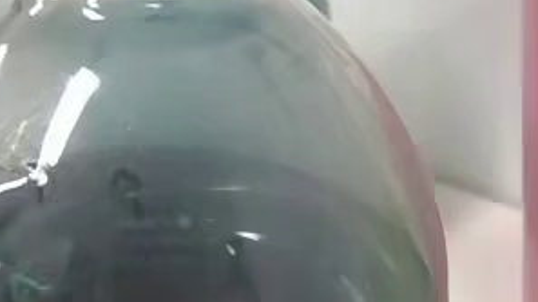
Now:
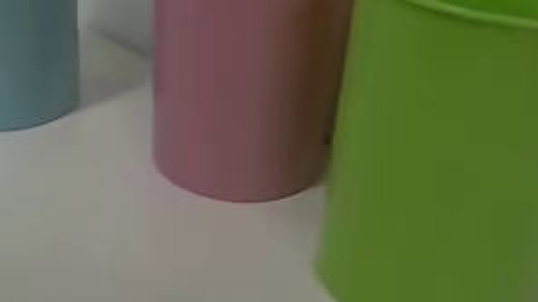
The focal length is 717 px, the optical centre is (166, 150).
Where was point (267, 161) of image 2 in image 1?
out of view
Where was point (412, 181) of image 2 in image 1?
out of view
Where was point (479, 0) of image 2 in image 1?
out of view
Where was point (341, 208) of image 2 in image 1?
out of view
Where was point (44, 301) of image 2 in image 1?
out of view
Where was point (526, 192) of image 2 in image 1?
out of view
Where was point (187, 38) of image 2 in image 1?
out of view
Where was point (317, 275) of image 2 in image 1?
out of view
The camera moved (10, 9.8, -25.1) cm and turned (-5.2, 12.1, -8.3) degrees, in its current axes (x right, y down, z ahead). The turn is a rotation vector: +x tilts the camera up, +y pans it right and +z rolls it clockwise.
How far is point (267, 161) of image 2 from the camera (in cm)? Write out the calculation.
Same point in image 1: out of view, so can't triangulate
Depth ≈ 56.5 cm
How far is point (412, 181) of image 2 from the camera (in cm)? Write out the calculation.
Same point in image 1: out of view, so can't triangulate
Depth ≈ 40.4 cm
